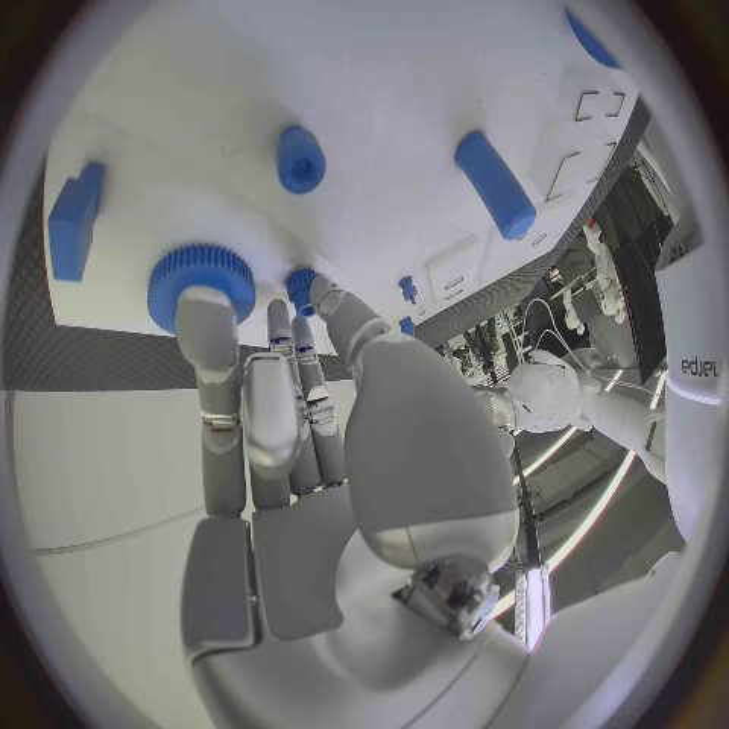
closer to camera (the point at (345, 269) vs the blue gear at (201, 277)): The blue gear at (201, 277)
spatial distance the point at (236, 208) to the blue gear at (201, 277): 1.2 inches
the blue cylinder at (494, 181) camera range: 2.3 inches
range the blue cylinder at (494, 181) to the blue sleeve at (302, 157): 2.8 inches
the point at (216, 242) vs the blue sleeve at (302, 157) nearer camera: The blue sleeve at (302, 157)
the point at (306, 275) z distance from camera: 4.7 inches
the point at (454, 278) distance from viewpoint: 8.2 inches
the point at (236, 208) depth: 2.7 inches
